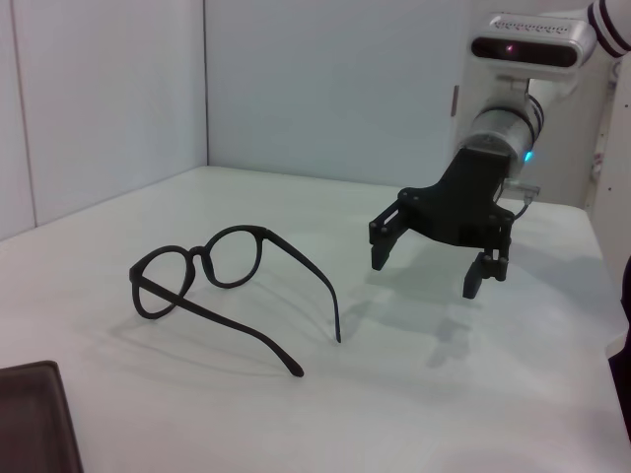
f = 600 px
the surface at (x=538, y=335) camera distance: 470 mm.
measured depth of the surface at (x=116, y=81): 746 mm.
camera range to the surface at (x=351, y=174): 938 mm.
